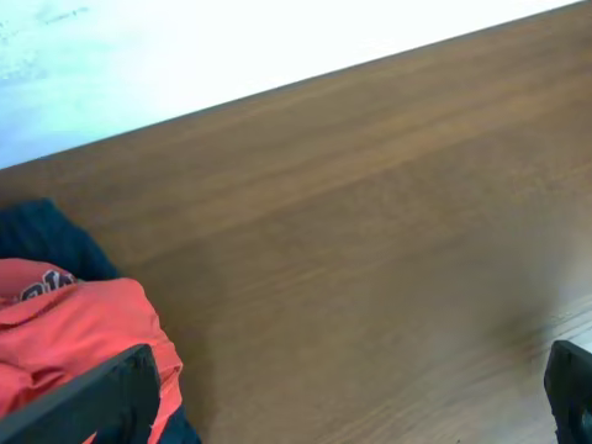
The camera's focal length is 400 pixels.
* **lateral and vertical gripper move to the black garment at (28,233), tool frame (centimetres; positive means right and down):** (-30.2, 9.9)
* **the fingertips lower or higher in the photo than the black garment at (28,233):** lower
